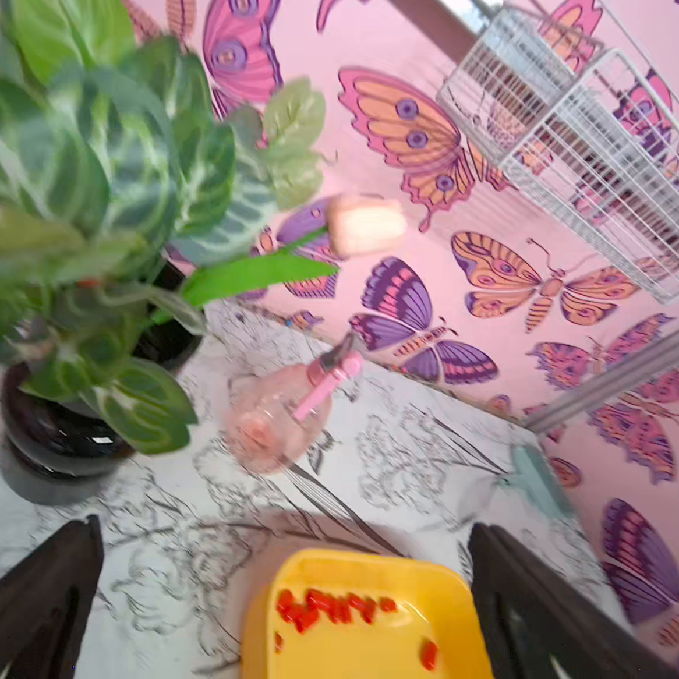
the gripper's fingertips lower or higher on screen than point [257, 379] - Lower.
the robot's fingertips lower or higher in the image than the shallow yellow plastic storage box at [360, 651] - Higher.
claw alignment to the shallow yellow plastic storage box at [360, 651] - Right 66 mm / down 314 mm.
